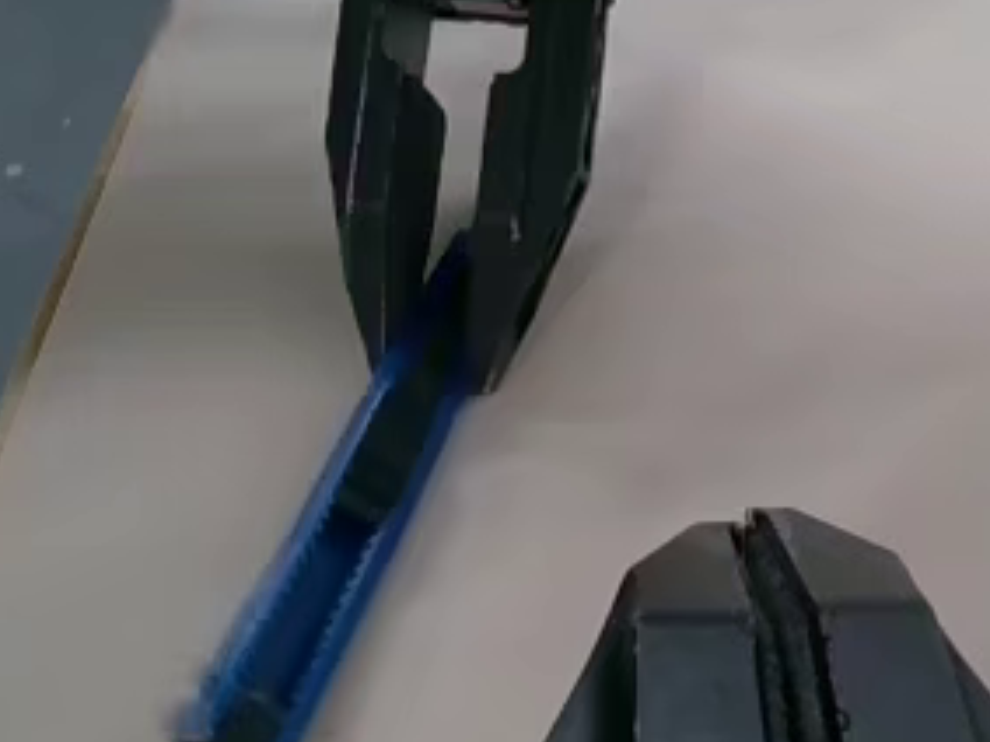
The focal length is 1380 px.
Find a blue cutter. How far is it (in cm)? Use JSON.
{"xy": [271, 677], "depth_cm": 18.8}
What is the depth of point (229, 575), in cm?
20.6
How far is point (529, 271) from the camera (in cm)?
22.8
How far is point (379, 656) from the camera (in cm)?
19.9
